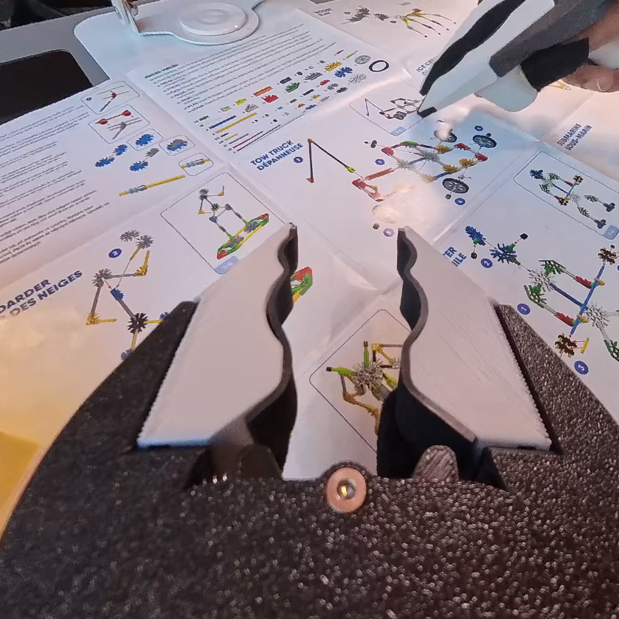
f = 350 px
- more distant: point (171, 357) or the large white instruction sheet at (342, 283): the large white instruction sheet at (342, 283)
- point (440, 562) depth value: 5 centimetres
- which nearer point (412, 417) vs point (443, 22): point (412, 417)
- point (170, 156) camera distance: 25 centimetres
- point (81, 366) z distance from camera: 19 centimetres
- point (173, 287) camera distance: 20 centimetres
